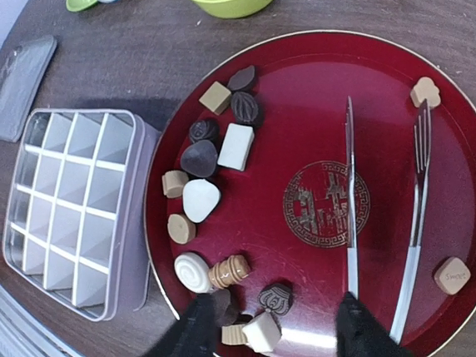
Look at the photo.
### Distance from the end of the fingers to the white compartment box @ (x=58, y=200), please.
About 9 inches from the white compartment box @ (x=58, y=200).

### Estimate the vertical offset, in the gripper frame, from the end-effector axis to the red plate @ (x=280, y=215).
For the arm to point straight at the red plate @ (x=280, y=215), its up/down shift in the gripper's own frame is 2 inches down.

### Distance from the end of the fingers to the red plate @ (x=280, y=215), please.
About 5 inches from the red plate.

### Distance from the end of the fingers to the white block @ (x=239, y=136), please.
About 6 inches from the white block @ (x=239, y=136).

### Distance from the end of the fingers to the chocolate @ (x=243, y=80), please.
About 8 inches from the chocolate @ (x=243, y=80).

